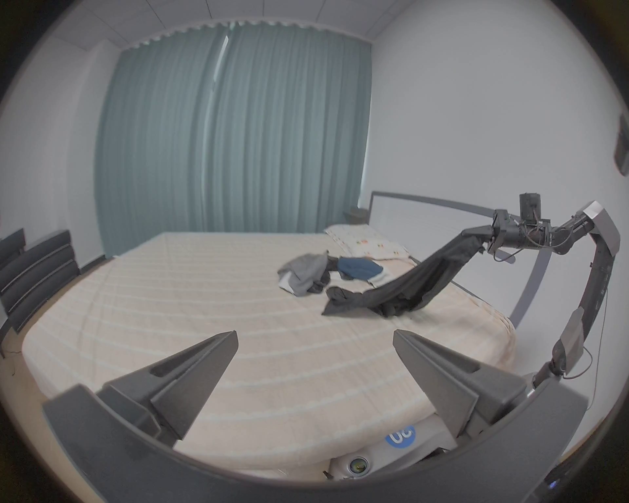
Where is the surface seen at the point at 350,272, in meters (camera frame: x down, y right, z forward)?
(0.104, 0.175, 0.795)

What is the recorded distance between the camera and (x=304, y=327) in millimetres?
489

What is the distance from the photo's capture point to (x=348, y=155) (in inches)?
67.33

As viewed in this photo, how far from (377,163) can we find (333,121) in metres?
0.65

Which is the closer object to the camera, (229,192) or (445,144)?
(445,144)

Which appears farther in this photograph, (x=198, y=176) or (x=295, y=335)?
(x=198, y=176)

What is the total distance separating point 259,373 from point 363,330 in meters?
0.33

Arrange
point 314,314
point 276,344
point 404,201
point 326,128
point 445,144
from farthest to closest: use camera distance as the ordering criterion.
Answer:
1. point 326,128
2. point 404,201
3. point 445,144
4. point 314,314
5. point 276,344

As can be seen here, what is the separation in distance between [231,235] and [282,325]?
3.565 ft

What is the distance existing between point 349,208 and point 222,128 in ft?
5.33

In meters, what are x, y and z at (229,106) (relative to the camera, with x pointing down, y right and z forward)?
(-1.410, -0.816, 1.234)

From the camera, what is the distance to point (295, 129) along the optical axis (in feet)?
4.81

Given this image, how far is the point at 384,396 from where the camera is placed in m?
0.29

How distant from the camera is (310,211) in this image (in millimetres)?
1798

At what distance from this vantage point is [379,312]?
1.850 feet

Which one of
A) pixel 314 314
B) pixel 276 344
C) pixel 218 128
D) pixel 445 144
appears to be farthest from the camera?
pixel 218 128

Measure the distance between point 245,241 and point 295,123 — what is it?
1.26 metres

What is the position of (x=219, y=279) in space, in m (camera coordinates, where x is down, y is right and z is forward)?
(0.125, -0.412, 0.677)

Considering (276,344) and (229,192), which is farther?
(229,192)

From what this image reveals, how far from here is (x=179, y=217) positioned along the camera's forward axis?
1474 millimetres

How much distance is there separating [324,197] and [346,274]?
1.24 m

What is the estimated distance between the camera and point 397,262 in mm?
1048

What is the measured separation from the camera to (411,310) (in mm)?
524
